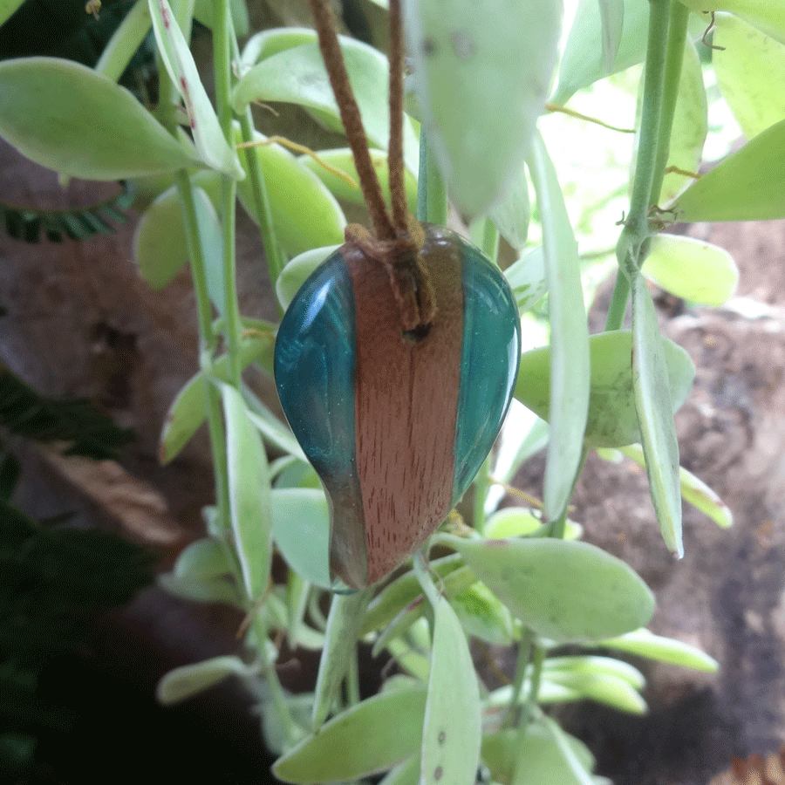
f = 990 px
Determine the additional camera distance of the point at (x=382, y=608) over the pendant seen at (x=395, y=394). Round it. Answer: 5 cm
What distance is there between the pendant seen at (x=395, y=394) and the blue resin seen at (x=484, y=364)? Round it. Answer: 1 cm
Verify: the blue resin seen at (x=484, y=364) has smaller depth from the camera than the point at (x=509, y=95). Answer: nope
what depth is the point at (x=73, y=87) at
Round it. Answer: 13 cm
How far do you reckon the point at (x=73, y=87) is from the point at (x=763, y=178)? Round it. Answer: 9 cm
At what distance from the camera does the point at (x=763, y=178) appear? Round it. Answer: 12 cm
Tell me the distance between the point at (x=382, y=608) and the point at (x=509, y=95). Round it. Answer: 10 cm
